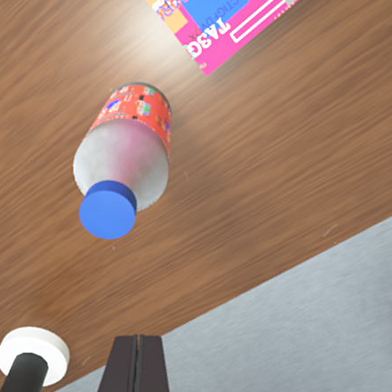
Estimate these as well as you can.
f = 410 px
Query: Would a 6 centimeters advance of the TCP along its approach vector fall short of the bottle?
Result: Yes
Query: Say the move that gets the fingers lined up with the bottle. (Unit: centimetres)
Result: 1.6 to the left, then 2.3 up
